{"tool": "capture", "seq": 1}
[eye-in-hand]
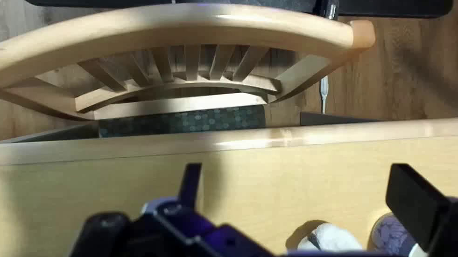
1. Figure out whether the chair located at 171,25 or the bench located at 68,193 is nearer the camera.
the chair
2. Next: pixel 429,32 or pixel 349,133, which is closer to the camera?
pixel 349,133
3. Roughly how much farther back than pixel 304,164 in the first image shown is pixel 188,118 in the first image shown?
about 20.9 centimeters
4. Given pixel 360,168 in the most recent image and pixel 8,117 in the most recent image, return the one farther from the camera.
pixel 8,117 in the most recent image
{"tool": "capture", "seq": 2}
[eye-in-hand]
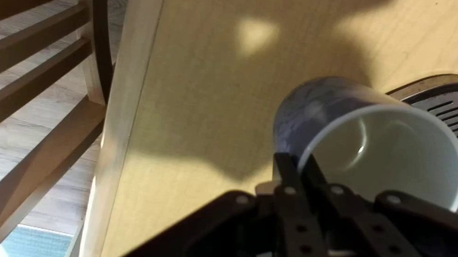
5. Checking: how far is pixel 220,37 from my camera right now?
about 26.0 centimeters
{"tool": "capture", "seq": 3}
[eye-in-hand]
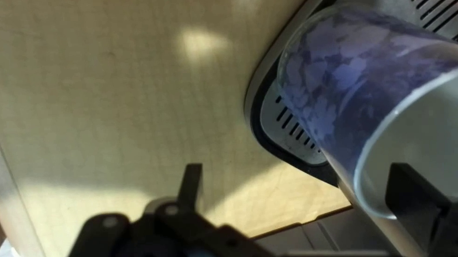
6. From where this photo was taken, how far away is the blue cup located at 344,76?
about 16.0 centimeters
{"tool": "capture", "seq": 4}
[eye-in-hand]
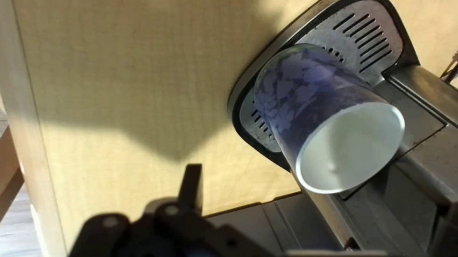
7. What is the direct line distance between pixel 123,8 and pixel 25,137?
about 13.4 centimeters
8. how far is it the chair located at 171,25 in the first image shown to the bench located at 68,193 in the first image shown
about 27.3 centimeters
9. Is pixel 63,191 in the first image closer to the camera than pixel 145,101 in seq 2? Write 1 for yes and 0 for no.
0
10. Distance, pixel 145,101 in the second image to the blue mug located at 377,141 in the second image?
about 18.1 centimeters
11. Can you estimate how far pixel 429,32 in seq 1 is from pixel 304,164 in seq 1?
about 122.6 centimeters
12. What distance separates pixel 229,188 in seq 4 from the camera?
about 38.5 centimeters
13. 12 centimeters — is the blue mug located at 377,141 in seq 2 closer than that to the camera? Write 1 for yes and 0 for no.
0
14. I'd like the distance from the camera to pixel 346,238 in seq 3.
about 29.6 centimeters
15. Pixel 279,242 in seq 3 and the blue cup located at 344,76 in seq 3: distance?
about 19.1 centimeters
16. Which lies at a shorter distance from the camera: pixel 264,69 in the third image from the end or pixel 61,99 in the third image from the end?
pixel 264,69 in the third image from the end
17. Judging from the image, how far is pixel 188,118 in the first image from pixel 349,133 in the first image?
about 33.2 centimeters
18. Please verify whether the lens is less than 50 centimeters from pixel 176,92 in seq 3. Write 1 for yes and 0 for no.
1
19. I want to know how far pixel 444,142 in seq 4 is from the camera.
about 26.1 centimeters
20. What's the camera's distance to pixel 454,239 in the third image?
about 9.2 centimeters
